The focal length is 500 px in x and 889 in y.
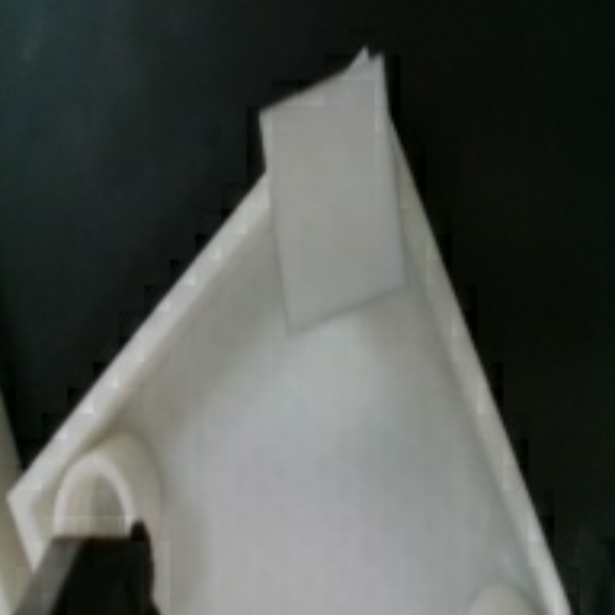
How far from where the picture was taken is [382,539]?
0.210 meters

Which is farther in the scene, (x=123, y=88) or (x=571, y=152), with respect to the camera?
(x=123, y=88)

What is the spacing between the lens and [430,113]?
0.206 m

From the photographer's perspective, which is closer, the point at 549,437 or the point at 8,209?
the point at 549,437

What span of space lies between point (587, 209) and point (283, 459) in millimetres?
137

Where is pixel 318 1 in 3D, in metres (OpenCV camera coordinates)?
(0.005, -0.071, 0.209)

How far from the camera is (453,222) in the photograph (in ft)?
0.676

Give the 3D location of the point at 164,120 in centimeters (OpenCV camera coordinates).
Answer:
(-6.1, -4.5, 22.0)

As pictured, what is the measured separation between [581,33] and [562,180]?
0.033 meters

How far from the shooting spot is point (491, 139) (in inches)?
8.04

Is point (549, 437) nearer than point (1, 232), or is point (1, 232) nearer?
point (549, 437)

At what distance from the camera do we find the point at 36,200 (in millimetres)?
227

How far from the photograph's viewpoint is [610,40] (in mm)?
196

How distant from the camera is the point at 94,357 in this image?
22.6 centimetres

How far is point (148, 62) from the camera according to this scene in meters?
0.219

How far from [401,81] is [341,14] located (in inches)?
1.16

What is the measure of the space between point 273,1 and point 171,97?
0.162ft

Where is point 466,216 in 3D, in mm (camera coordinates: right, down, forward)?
(65, -21, 206)

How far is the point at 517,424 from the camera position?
0.673ft

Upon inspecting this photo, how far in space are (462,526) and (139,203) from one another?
157 millimetres

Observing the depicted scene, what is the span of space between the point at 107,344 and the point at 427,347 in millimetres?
138
